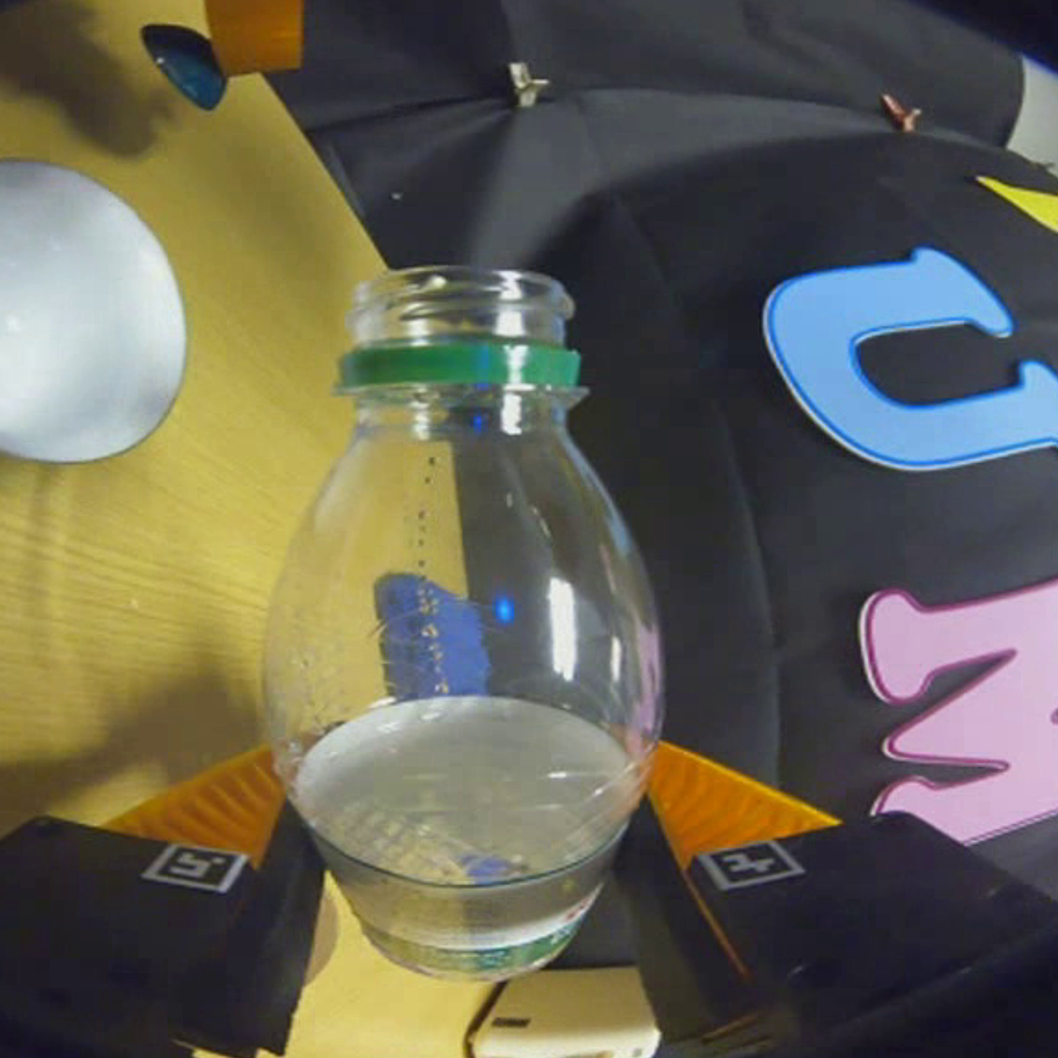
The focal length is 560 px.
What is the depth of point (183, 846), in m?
0.072
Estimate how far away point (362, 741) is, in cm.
8.1
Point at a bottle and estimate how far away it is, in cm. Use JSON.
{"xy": [458, 618], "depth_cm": 7.8}
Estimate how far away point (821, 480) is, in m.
0.430
